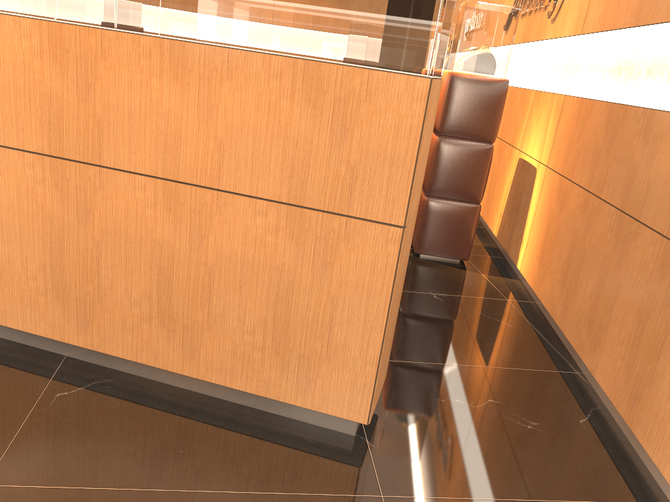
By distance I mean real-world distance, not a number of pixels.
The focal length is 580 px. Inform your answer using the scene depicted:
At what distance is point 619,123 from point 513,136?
2.21m

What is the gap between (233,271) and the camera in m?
2.28

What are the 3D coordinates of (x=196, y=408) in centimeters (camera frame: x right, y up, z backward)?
(-58, -66, -244)

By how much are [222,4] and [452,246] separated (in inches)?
125

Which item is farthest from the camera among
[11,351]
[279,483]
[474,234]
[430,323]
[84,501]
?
[474,234]

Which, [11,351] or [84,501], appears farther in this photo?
[11,351]

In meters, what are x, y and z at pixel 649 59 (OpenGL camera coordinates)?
(1.59, 0.97, -2.93)

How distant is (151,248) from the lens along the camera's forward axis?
234 cm

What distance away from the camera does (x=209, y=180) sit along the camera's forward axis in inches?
86.4

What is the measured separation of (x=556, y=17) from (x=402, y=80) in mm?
3332

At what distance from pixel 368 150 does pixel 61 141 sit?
1.24 metres

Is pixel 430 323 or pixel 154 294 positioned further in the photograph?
pixel 430 323

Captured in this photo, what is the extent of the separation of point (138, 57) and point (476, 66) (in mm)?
2937

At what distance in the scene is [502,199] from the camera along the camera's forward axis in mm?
5401

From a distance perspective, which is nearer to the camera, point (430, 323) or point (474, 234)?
point (430, 323)

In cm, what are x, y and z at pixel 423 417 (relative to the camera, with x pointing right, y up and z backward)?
(40, -75, -261)

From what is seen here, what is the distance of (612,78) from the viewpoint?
11.0 ft

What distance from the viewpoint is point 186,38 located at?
207 cm

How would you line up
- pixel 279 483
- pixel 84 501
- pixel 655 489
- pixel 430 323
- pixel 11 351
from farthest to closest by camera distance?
pixel 430 323
pixel 11 351
pixel 655 489
pixel 279 483
pixel 84 501

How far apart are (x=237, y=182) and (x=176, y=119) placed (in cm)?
32

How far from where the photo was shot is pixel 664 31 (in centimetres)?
282

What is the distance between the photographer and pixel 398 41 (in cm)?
190

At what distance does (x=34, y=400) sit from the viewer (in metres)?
2.34
